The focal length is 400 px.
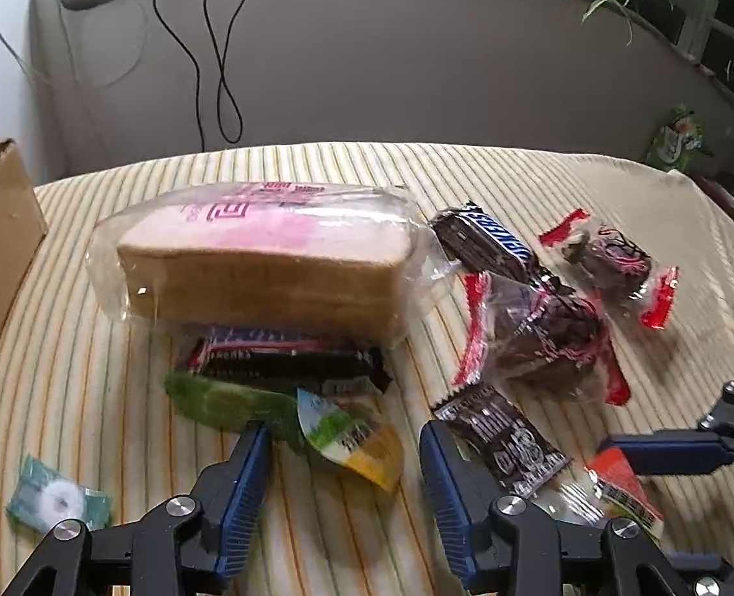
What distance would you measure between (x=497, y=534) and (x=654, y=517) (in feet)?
0.266

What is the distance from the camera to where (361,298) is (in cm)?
12.0

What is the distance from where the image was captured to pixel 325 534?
104 mm

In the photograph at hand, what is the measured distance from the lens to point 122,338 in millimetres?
140

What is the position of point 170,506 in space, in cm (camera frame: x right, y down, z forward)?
(-4.3, 4.6, 7.1)

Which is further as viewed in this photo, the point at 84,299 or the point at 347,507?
the point at 84,299

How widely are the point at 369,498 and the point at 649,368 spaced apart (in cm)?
15.8

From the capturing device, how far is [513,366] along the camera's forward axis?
0.139 meters

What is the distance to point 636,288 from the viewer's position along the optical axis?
0.575 feet

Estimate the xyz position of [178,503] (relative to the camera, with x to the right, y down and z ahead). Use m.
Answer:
(-0.042, 0.045, 0.072)

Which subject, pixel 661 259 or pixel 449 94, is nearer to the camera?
pixel 661 259

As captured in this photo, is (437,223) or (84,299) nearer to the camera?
(84,299)

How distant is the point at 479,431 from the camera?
0.127m

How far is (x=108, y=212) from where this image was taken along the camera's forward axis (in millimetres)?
193

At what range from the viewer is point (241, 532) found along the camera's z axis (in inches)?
3.00

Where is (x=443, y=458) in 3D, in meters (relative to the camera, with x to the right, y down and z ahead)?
(0.021, 0.042, 0.098)

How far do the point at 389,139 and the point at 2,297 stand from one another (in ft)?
1.879

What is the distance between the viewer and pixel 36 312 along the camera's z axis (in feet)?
0.464

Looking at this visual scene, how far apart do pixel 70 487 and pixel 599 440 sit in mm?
201

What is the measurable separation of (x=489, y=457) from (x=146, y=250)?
13.1 cm

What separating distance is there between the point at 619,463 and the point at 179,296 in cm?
16.1

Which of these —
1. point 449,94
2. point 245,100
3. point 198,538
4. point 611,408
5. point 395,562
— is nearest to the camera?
point 198,538

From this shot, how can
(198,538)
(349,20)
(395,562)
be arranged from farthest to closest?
(349,20)
(395,562)
(198,538)
